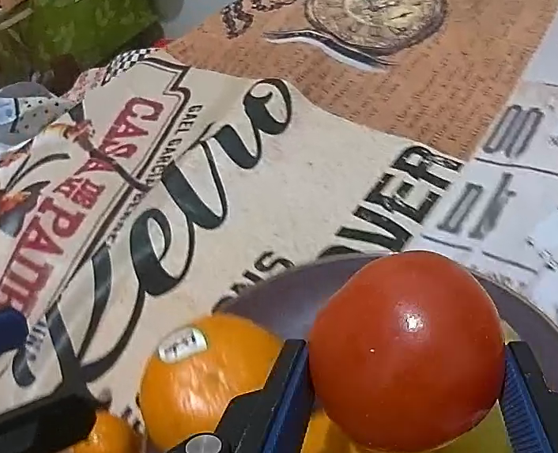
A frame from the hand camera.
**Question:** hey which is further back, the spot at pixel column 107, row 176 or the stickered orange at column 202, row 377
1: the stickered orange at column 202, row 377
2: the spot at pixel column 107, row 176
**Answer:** 2

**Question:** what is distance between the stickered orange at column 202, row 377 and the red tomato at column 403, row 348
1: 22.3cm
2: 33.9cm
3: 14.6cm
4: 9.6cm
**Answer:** 4

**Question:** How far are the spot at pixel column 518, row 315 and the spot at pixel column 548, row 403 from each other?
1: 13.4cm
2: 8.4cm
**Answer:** 1

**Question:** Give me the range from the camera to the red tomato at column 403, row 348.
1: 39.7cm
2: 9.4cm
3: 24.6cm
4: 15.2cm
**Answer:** 2

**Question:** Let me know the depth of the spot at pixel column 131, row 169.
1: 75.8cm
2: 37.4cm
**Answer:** 2

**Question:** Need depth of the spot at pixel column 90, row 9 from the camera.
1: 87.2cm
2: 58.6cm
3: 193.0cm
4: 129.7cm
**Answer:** 4

